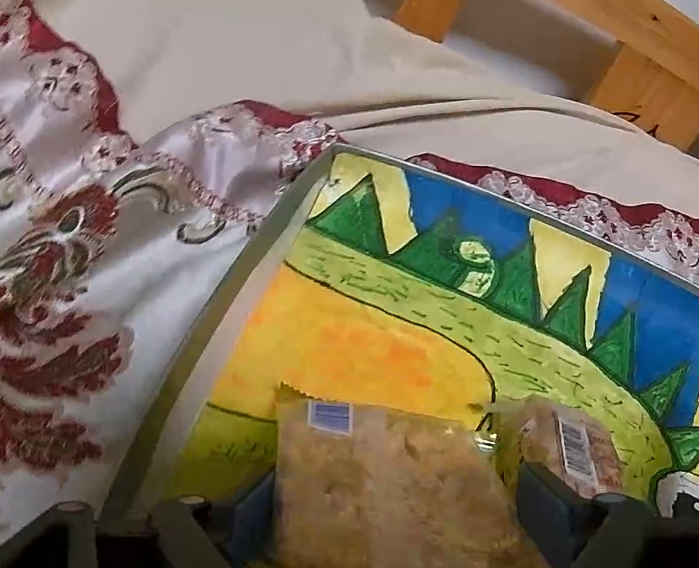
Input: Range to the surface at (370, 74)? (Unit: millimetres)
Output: Somewhere near 351 millimetres.
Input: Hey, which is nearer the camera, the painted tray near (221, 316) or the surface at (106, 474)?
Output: The nearer one is the surface at (106, 474).
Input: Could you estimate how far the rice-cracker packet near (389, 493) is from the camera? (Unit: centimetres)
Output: I'd estimate 13.4 centimetres.
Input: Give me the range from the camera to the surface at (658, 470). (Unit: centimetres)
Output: About 22.2 centimetres from the camera.
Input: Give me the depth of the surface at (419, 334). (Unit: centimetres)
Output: 25.3 centimetres.
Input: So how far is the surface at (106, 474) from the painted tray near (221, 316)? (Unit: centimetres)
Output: About 7.5 centimetres apart.
